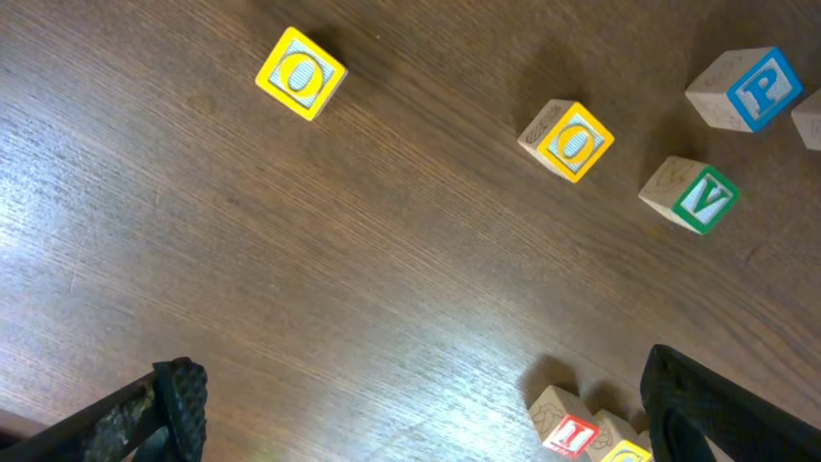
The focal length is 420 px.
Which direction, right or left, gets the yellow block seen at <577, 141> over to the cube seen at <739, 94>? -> right
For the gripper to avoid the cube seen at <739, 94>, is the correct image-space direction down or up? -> down
